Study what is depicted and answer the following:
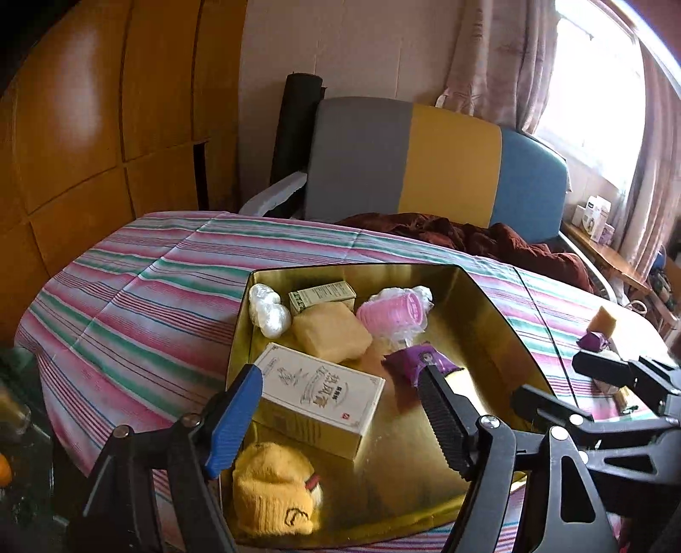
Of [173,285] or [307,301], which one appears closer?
[307,301]

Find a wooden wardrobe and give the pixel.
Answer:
(107, 128)

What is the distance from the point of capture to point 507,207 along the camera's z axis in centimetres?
84.5

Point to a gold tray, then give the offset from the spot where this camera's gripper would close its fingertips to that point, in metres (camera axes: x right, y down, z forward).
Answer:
(481,340), offset (0.176, 0.019, 0.155)

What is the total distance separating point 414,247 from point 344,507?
436 mm

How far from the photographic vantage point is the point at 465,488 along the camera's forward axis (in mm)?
156

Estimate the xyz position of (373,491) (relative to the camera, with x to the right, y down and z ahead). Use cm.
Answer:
(2.6, 15.0, 16.0)

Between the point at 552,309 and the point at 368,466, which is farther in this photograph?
the point at 552,309

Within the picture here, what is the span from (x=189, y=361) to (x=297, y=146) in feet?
3.371

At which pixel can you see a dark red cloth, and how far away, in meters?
(490, 238), 0.765 meters

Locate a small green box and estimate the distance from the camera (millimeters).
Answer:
[321,296], 295 millimeters

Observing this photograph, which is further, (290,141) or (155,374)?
(290,141)

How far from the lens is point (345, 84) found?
3.038 ft

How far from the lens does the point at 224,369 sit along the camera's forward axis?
0.244 metres

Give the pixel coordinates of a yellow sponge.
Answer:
(332, 336)

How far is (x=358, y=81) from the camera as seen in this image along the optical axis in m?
0.908

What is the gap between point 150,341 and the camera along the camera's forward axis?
25.5 cm

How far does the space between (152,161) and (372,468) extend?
1047mm

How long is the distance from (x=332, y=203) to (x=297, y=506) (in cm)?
101.7

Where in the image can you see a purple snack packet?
[419,362]

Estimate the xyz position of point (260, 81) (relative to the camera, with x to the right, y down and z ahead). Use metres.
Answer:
(-0.401, -1.109, 0.950)

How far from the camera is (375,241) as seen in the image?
48.1 cm

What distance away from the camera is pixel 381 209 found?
96.5 cm
